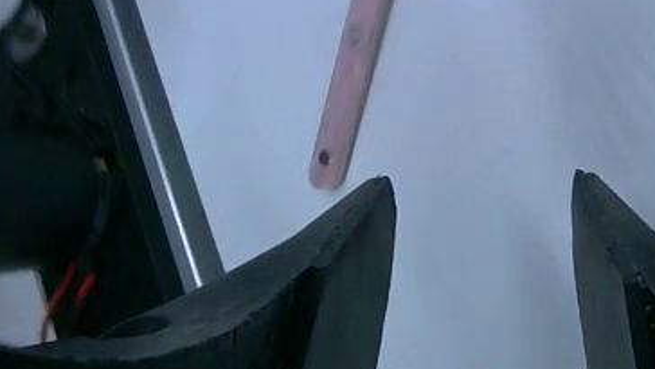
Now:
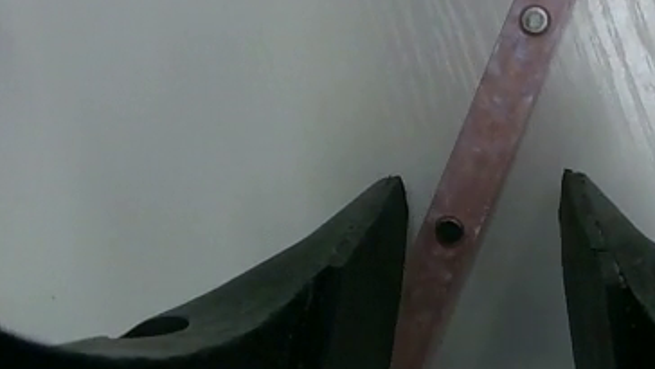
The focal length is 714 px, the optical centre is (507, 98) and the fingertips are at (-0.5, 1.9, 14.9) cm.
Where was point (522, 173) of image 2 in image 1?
[385, 59]
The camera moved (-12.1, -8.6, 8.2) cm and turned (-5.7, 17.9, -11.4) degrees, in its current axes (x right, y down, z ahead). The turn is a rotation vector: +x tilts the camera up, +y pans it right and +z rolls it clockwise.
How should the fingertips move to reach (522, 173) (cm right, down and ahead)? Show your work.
In image 1: (385, 59)
Lens distortion: small
Corrected for the turn = (385, 59) rotated by (5.7, -17.9, 11.4) degrees = (152, -72)
Disparity in x = 152 - 522 = -370 px
Pixels from centre = 152 - 507 = -355 px
Depth = (focal length × move right - pixels from centre × move ahead) / disparity = (714 × (-12.1) - (-355) × 8.2) / (-370) = (-8639.4 - (-2911)) / (-370) = -5728.4 / (-370) = 15.5 cm
Right of the camera = (x - centre x) × depth / focal length = (522 - 507) × 15.5 / 714 = 0.3 cm
Down from the camera = (y - centre y) × depth / focal length = (173 - 98) × 15.5 / 714 = 1.6 cm
From the fingertips = (right, down, depth) - fingertips = (0.3, 1.6, 15.5) - (-0.5, 1.9, 14.9) = (0.8, -0.3, 0.6) cm
Between the fingers? maybe
